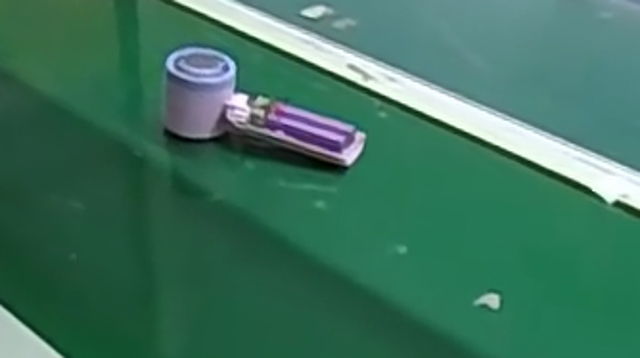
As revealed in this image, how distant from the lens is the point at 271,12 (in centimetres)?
111.4

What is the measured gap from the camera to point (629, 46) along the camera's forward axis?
105.9cm

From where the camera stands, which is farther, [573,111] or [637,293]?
[573,111]

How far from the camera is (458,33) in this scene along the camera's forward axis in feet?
3.53

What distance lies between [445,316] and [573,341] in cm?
8.0

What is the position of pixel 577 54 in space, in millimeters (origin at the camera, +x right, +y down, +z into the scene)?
(227, -109, 1035)

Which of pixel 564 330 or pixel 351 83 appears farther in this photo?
pixel 351 83

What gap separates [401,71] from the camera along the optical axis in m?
1.01

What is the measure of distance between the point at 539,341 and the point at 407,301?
3.52 inches

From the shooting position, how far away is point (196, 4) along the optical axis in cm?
113.1

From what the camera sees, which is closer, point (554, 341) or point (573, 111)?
point (554, 341)

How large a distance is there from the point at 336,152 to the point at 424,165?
68 millimetres

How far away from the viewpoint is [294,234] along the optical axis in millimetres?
799

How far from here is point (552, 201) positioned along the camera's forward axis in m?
0.83

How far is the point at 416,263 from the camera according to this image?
30.35 inches

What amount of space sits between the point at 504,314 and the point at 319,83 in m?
0.34

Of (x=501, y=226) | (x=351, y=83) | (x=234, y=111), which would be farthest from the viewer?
(x=351, y=83)

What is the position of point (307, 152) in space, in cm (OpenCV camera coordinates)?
(-1.0, -2.0, 87.3)

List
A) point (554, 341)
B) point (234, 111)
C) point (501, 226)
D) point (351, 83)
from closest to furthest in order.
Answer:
point (554, 341)
point (501, 226)
point (234, 111)
point (351, 83)

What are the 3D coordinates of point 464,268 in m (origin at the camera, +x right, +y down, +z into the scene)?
(0.096, 0.060, 0.763)

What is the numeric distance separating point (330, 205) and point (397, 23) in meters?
0.32

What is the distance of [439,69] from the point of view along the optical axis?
3.355 feet

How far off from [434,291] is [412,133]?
0.681 ft
